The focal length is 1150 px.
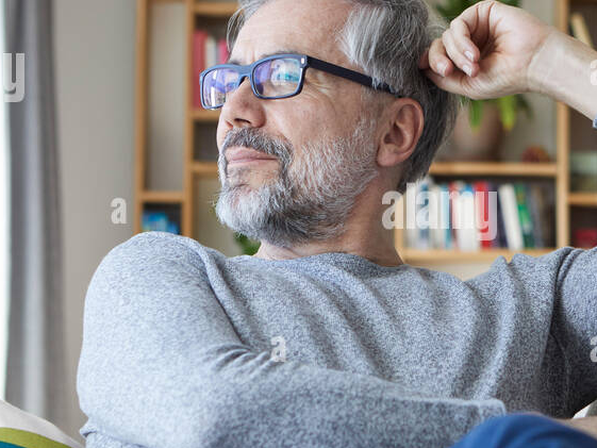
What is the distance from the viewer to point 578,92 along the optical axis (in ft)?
4.80

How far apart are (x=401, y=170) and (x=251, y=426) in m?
0.70

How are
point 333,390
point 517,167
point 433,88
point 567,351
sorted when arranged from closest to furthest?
point 333,390, point 567,351, point 433,88, point 517,167

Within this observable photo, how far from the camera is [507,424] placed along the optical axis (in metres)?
0.83

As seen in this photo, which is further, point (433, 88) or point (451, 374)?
point (433, 88)

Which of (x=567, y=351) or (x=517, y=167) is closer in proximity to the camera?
(x=567, y=351)

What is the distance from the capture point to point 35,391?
4084 mm

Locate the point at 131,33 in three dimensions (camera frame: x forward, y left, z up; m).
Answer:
(4.80, 0.66, 0.77)

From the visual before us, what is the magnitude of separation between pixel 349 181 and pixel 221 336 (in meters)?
0.47

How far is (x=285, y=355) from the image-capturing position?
1.23 metres

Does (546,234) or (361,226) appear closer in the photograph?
(361,226)

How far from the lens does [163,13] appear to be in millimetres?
4803

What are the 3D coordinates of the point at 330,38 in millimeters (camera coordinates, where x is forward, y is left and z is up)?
(1585, -44, 251)

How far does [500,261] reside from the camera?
1423 mm

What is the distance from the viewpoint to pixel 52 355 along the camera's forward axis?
4233mm

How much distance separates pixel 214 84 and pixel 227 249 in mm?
3060

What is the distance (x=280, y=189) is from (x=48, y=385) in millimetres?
2831

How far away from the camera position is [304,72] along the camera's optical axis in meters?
1.55

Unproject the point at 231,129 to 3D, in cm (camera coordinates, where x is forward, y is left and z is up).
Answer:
(156, 9, 13)

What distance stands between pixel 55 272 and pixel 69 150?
67 centimetres

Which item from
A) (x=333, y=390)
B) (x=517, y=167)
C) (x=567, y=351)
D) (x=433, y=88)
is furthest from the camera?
(x=517, y=167)

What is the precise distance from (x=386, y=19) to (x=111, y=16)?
335 centimetres

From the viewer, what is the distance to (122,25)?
15.7 ft
